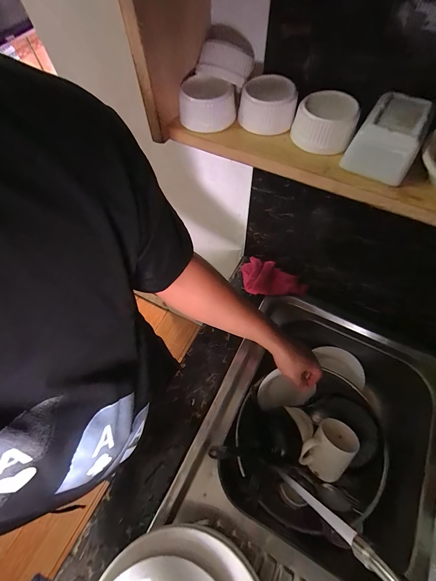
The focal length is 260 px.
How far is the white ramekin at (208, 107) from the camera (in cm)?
31.6
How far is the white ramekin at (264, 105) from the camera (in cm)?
31.3
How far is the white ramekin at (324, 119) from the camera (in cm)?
29.1
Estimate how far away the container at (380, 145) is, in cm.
27.2
